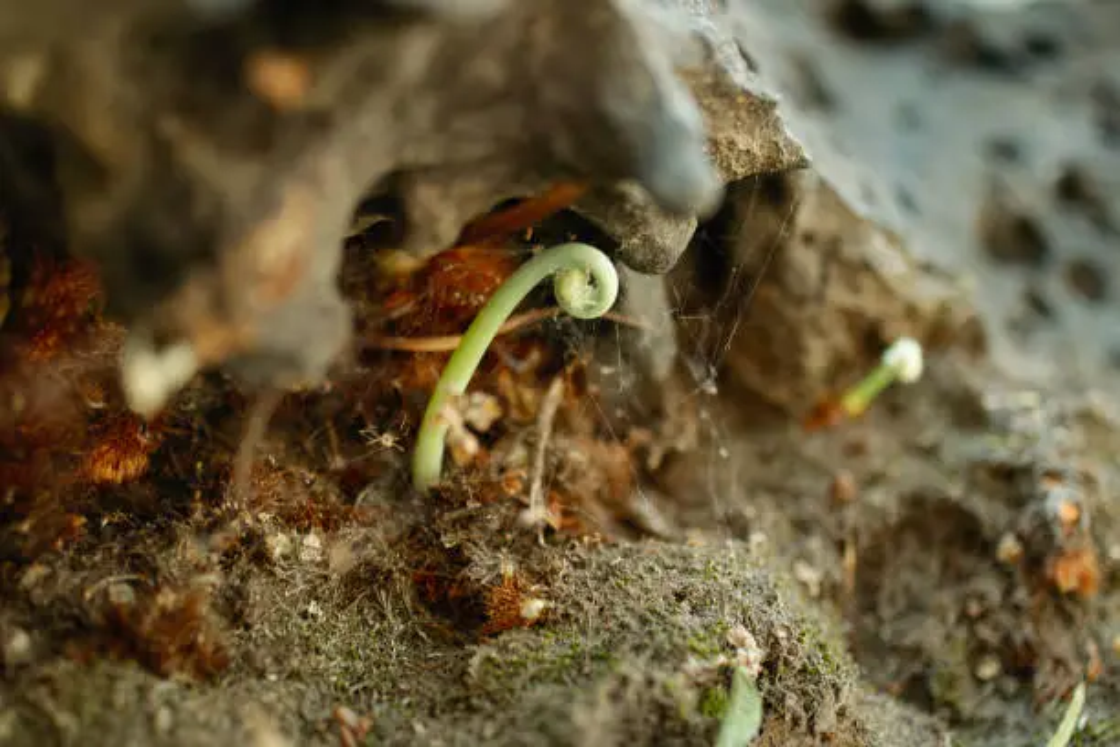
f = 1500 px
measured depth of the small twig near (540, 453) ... 14.9 centimeters
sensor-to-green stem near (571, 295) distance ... 13.5 centimeters
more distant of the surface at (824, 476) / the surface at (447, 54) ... the surface at (824, 476)
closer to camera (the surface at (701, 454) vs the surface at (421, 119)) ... the surface at (421, 119)
